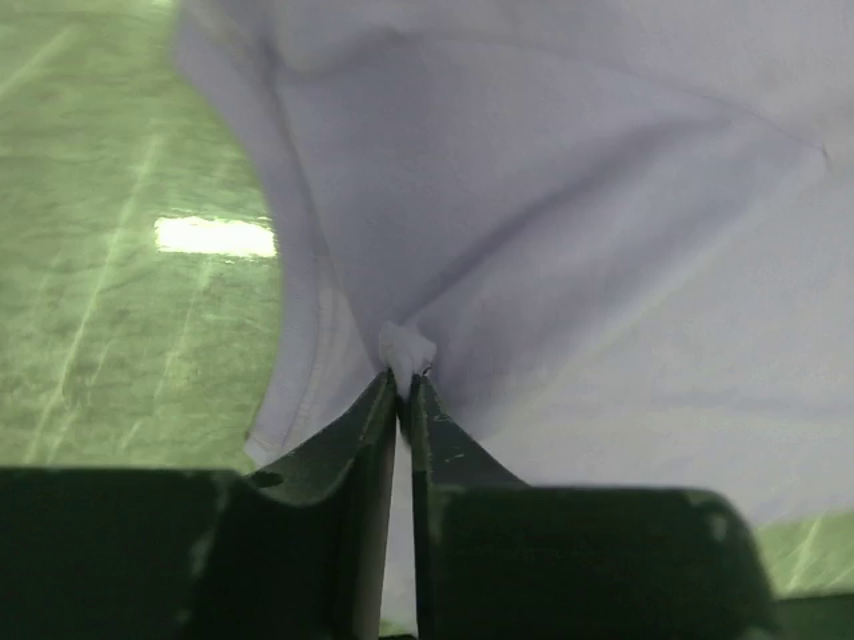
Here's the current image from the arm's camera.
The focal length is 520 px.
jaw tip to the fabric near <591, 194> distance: 13.8 centimetres
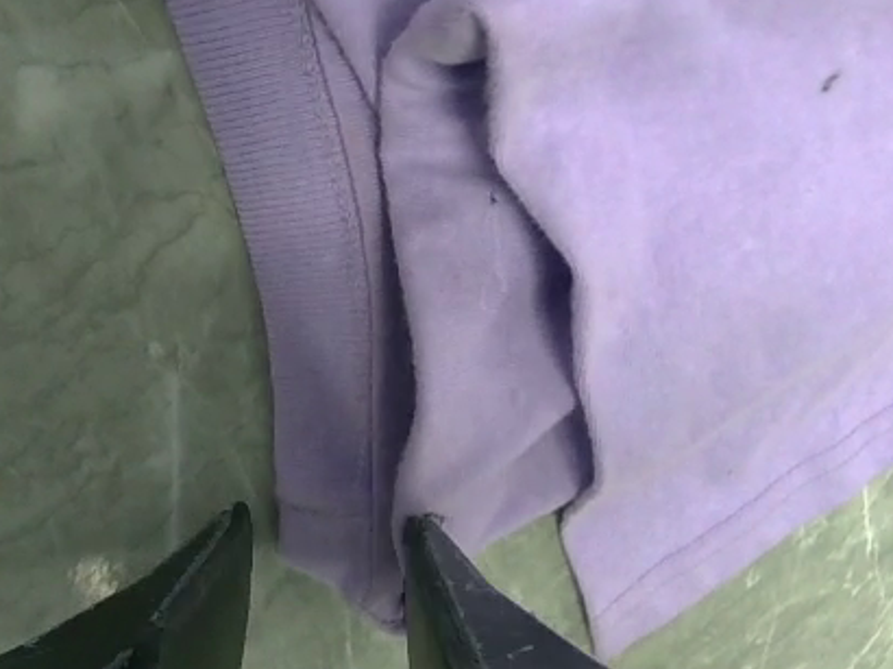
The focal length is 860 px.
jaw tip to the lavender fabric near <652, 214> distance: 7.5 centimetres
